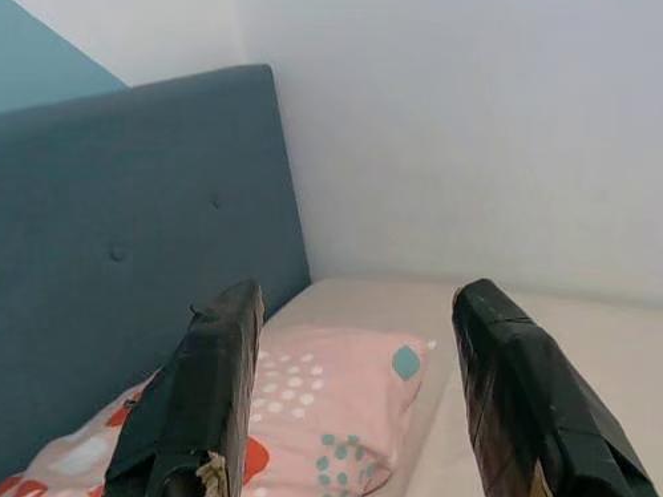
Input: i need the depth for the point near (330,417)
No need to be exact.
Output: 57 centimeters.
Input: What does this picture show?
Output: A gripper with two black-wrapped fingers is held over a bed with a pale sheet, pink patterned bedding and a blue-grey padded headboard against a white wall.
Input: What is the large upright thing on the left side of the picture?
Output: A padded headboard.
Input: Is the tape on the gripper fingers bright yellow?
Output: No, it's black.
